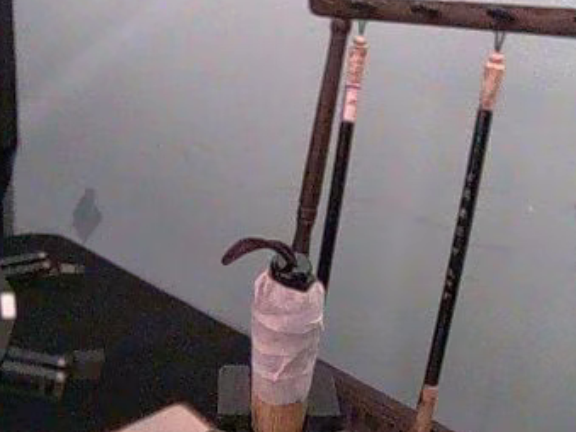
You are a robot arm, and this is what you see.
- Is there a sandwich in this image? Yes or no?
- no
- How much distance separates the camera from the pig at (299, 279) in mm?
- No pig in view, so I can't say.
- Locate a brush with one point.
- (284, 341)
